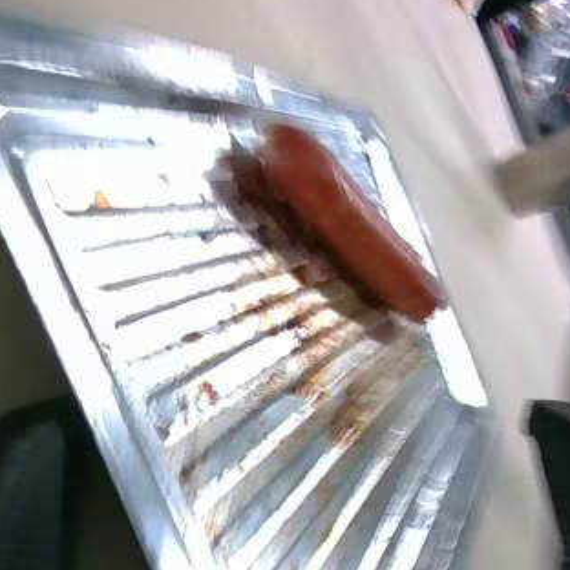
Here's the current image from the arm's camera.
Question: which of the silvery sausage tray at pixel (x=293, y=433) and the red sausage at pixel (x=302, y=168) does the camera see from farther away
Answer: the red sausage

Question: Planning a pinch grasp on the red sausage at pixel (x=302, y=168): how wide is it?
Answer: approximately 16 mm

